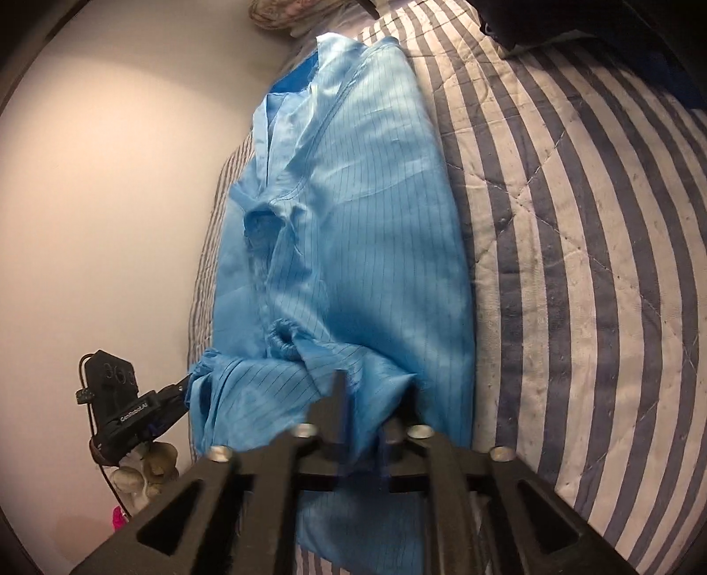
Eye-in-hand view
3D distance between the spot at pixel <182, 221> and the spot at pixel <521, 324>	64 cm
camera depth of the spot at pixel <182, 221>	52 cm
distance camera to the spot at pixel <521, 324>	10 cm
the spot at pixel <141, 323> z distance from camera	45 cm
